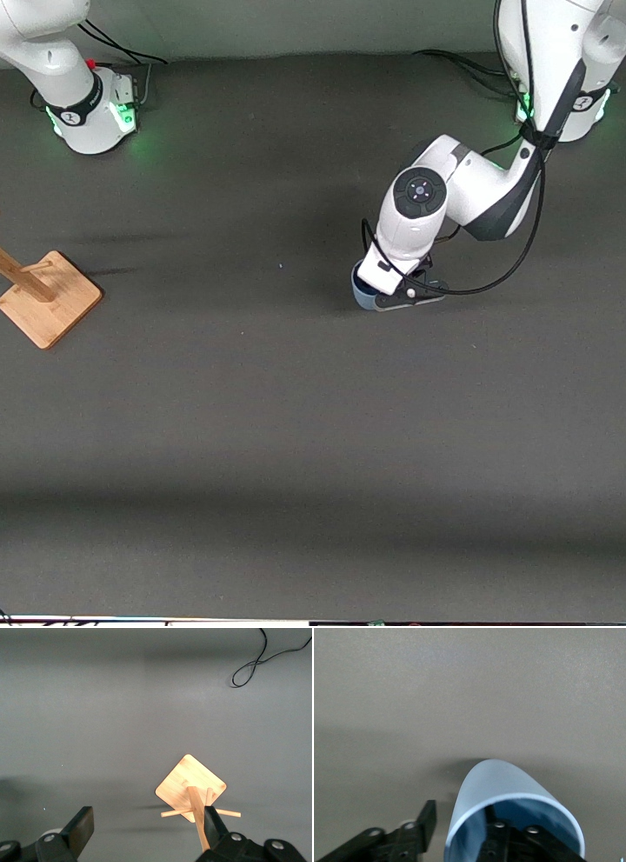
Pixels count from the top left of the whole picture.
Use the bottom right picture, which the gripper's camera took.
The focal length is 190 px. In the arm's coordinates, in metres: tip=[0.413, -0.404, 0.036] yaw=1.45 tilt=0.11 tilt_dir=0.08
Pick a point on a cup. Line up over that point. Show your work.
Cup: pixel (495, 778)
Spot straight below the gripper: (459, 818)
Error right in the image ≈ 0.028 m
Error up in the image ≈ 0.042 m
Image right, in the arm's axes = (cos(yaw), sin(yaw)) = (cos(1.45), sin(1.45)) = (0.121, 0.993)
Image up, in the arm's axes = (-sin(yaw), cos(yaw)) = (-0.993, 0.121)
Move = error right × image right + error up × image up = 0.028 × (0.121, 0.993) + 0.042 × (-0.993, 0.121) = (-0.038, 0.033) m
New position = tip + move = (0.413, -0.404) + (-0.038, 0.033) = (0.375, -0.371) m
Distance to move = √((-0.038)² + 0.033²) = 0.050 m
Lined up to begin with (within 0.02 m)? 0.050 ≥ 0.02, so no
